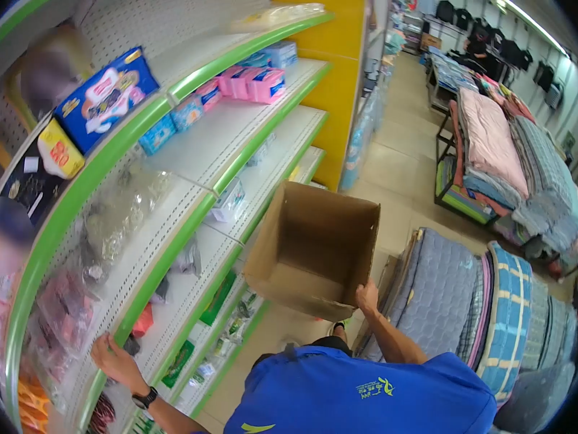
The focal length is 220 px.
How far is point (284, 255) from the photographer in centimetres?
143.8

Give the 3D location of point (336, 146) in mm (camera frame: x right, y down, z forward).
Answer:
(326, -480, 1439)

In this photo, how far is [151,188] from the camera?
468 millimetres

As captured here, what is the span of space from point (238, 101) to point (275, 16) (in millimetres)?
389

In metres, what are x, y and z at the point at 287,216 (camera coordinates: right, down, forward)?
(-0.006, -0.005, 1.211)

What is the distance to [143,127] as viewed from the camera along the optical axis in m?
0.272

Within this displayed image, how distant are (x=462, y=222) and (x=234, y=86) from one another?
2.649 m

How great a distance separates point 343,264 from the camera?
4.244 feet

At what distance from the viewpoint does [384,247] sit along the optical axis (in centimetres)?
181.8

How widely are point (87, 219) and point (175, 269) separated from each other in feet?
1.281

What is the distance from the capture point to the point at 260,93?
2.240ft

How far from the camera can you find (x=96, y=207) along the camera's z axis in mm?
482

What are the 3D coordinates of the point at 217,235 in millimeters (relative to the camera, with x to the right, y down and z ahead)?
(-274, 73, 827)

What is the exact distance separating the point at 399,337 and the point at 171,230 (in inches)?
23.84

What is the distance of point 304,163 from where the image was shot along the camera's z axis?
1.400 m

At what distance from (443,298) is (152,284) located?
1.346m

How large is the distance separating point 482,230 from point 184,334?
302.8cm

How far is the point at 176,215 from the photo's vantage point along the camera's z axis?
494 millimetres
